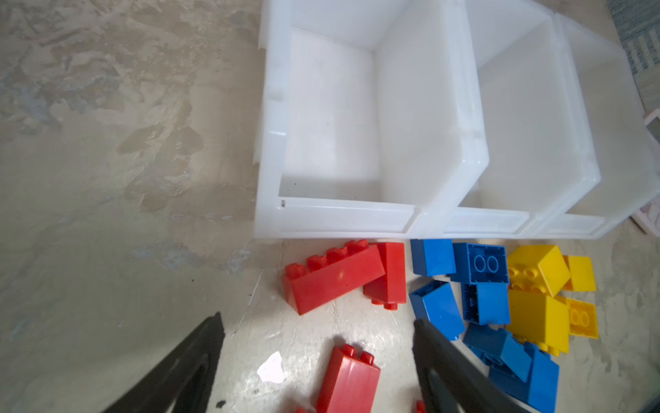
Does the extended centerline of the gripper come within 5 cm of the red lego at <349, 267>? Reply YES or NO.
YES

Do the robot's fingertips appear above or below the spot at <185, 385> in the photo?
above

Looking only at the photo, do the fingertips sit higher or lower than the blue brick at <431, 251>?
lower

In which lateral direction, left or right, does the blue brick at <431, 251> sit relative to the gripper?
right

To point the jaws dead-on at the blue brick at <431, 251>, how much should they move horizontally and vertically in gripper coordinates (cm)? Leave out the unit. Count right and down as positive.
9.6, 3.5

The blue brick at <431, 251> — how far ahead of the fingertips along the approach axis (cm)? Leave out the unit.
9.3

